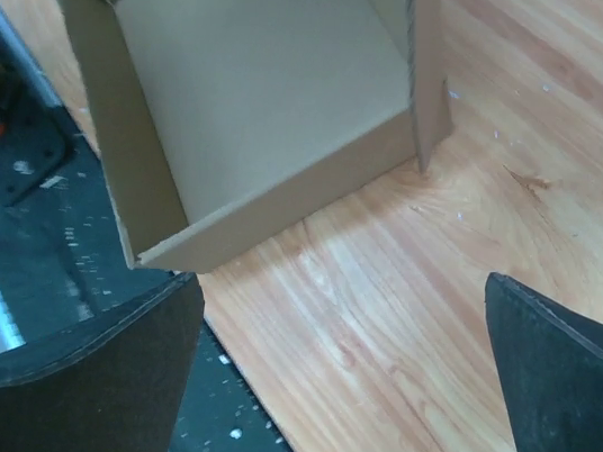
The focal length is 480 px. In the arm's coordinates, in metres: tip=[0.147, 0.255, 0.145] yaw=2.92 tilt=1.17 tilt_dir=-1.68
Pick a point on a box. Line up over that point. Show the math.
Box: at (260, 64)
Going straight down, the gripper lands at: (395, 324)
Offset right in the picture ~ -0.090 m
Offset up in the picture ~ 0.183 m
Picture right, in the arm's axes = (cos(yaw), sin(yaw)) = (cos(2.92), sin(2.92)) = (-0.976, 0.220)
Picture up, in the arm's axes = (-sin(yaw), cos(yaw)) = (-0.220, -0.976)
Move = offset right * picture right + offset up * picture up = -0.090 * (-0.976, 0.220) + 0.183 * (-0.220, -0.976) = (0.048, -0.198) m
Goal = tip + move = (0.147, 0.255) + (0.048, -0.198) = (0.195, 0.057) m
Distance to move = sqrt(0.048**2 + (-0.198)**2) = 0.204 m
Already lined up (within 0.02 m)? 0.204 >= 0.02, so no
